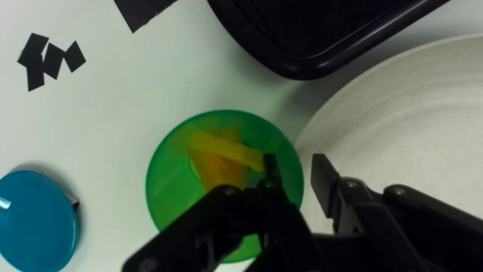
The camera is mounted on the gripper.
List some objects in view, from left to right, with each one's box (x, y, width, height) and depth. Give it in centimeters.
blue round lid: [0, 171, 78, 101], 25.2 cm
black tape piece: [17, 33, 32, 34], 24.3 cm
black tape piece: [26, 54, 19, 38], 24.4 cm
black tape piece: [43, 43, 22, 36], 23.9 cm
black tape piece: [64, 41, 22, 31], 23.6 cm
yellow food strip: [188, 131, 77, 41], 17.3 cm
black plastic tray: [208, 0, 241, 80], 19.1 cm
white paper plate: [296, 36, 187, 197], 18.7 cm

